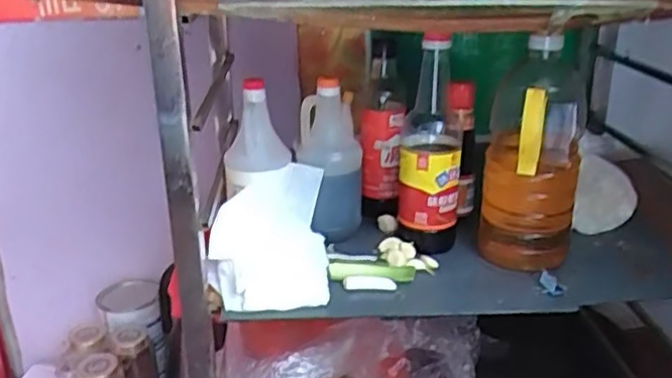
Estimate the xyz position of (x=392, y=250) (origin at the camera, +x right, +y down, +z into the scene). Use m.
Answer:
(0.069, 0.076, 0.839)

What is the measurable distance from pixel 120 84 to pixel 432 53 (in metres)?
0.643

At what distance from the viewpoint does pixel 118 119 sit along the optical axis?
1224 millimetres

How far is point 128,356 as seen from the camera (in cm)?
117.7

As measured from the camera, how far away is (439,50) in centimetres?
76.7

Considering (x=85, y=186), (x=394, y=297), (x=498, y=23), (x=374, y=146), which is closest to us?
(x=498, y=23)

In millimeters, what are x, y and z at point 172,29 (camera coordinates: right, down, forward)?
(-165, -161, 684)

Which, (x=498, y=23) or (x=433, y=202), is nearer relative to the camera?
(x=498, y=23)

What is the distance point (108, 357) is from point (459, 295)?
65.5 cm

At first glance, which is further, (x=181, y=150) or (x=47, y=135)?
(x=47, y=135)

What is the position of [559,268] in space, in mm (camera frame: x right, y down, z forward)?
(270, 96, 830)

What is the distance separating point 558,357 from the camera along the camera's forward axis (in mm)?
1081

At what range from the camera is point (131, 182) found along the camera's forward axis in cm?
125.9

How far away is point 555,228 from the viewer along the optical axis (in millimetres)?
778

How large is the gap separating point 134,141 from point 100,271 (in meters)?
0.291

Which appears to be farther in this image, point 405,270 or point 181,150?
point 405,270

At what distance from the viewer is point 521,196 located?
2.530ft

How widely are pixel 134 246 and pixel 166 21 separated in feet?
2.368

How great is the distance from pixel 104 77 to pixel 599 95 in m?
0.833

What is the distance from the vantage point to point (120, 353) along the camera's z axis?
1.163 m

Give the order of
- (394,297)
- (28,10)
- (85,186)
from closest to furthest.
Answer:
(394,297) < (28,10) < (85,186)

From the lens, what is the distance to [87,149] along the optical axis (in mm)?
1259

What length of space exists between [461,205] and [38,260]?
0.875 metres
